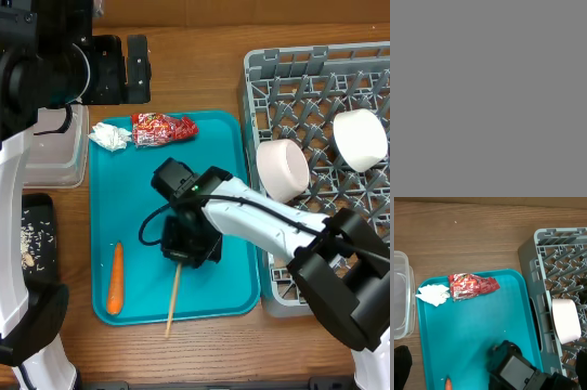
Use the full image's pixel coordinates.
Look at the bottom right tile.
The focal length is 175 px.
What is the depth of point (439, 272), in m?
0.489
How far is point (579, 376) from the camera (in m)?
0.092
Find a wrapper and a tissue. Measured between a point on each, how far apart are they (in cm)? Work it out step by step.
Wrapper: at (473, 285), depth ≈ 47.5 cm
Tissue: at (434, 294), depth ≈ 44.8 cm
Gap across the image ≈ 10.2 cm
Depth gap = 47.5 - 44.8 = 2.7 cm
Distance = sqrt(gap across the image^2 + depth gap^2) = sqrt(10.2^2 + 2.7^2) = 10.6 cm
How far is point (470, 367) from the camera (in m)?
0.460
